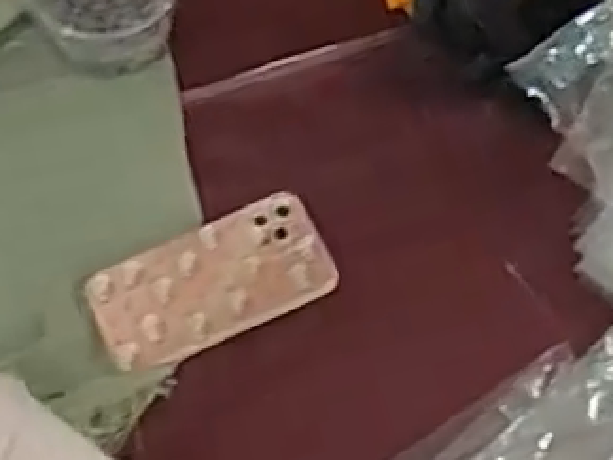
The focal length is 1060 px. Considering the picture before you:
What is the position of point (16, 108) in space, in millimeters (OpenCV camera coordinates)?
(-215, -90, 774)

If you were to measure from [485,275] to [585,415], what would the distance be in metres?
0.117

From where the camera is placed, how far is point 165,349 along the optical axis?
70.1 cm

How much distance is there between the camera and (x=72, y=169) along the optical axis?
0.758 meters

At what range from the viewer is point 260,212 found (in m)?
0.737

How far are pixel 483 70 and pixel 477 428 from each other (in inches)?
10.18

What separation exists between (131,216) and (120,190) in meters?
0.023

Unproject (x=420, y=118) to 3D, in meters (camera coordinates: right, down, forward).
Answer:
(0.084, -0.082, 0.774)

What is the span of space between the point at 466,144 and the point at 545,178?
6.2cm

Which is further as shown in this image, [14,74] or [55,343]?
[14,74]

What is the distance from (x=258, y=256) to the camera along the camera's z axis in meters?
0.728

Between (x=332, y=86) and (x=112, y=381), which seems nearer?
(x=112, y=381)

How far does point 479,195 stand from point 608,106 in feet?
0.352

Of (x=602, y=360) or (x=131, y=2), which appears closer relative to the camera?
(x=602, y=360)

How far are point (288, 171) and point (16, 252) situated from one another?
0.201 m

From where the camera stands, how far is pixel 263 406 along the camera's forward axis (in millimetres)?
748

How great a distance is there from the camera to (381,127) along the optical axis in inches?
30.45

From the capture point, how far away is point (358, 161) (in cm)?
76.7

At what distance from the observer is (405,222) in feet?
2.473

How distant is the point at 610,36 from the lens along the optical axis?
2.436 feet

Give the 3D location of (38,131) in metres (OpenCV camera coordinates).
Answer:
(-0.197, -0.072, 0.769)
